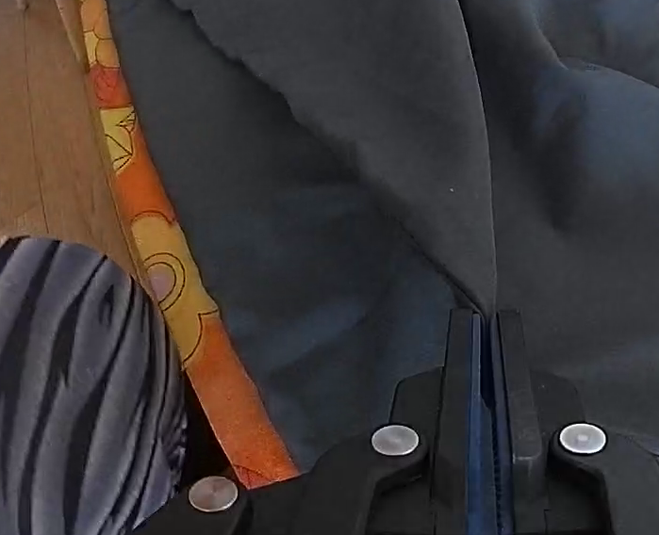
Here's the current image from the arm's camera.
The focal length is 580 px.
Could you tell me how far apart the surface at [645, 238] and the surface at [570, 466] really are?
It comes to 11.2 centimetres.

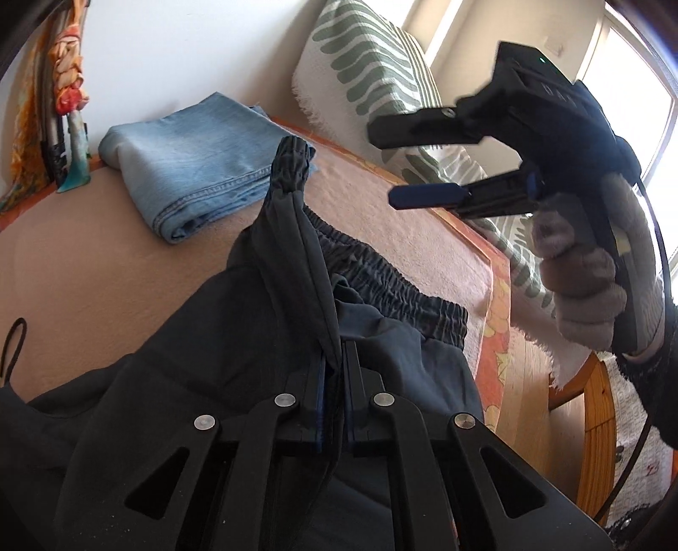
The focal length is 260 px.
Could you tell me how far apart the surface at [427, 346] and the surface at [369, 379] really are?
It comes to 11.5 centimetres.

